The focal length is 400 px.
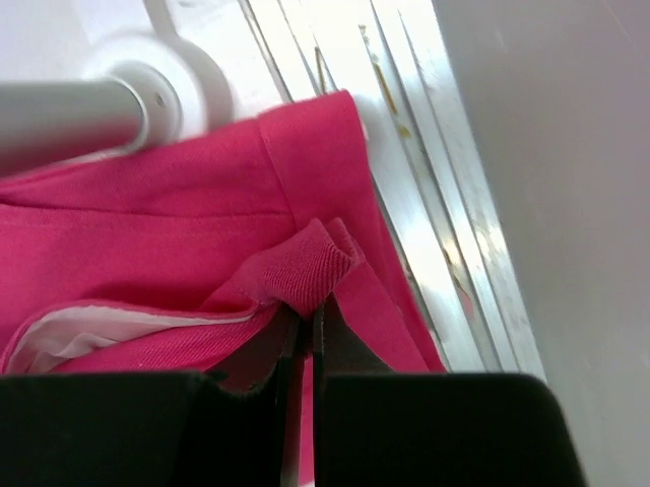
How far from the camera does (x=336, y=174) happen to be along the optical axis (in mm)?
168

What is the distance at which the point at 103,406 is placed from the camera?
0.03 metres

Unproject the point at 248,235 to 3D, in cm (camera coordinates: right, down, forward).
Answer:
(-3.5, -0.5, 17.6)

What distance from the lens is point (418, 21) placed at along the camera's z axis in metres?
0.17

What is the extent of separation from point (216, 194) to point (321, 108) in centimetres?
5.7

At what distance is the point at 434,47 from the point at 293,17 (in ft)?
0.21

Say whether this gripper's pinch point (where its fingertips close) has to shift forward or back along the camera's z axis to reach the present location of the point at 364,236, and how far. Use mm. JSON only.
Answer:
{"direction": "forward", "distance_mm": 27}

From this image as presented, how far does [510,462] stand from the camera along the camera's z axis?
1.13 inches

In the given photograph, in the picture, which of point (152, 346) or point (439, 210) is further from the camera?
point (439, 210)

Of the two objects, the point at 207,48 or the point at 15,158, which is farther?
the point at 207,48

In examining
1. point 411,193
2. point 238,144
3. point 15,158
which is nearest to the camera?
point 15,158

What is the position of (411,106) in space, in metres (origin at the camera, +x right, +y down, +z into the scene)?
(0.040, -0.066, 0.188)

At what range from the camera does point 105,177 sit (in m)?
0.17

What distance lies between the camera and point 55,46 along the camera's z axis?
182mm

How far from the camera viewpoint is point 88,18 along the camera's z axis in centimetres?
17.7

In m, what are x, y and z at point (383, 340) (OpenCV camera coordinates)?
(0.025, 0.042, 0.181)

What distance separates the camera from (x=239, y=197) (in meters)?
0.17

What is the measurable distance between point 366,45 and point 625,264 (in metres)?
0.17

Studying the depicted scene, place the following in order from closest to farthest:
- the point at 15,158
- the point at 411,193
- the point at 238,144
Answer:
the point at 15,158 → the point at 238,144 → the point at 411,193

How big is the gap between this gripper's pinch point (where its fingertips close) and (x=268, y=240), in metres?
0.04

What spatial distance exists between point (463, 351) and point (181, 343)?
16.4cm

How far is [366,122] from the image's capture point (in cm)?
19.4

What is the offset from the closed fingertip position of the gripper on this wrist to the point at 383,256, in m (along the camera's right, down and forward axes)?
(0.031, -0.015, 0.032)

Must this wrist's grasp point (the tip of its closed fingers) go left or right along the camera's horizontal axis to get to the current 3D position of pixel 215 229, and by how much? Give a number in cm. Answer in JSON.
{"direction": "left", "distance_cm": 4.4}

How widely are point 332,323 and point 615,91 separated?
6.82 inches

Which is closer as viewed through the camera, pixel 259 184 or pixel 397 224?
pixel 259 184

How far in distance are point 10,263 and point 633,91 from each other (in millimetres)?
295
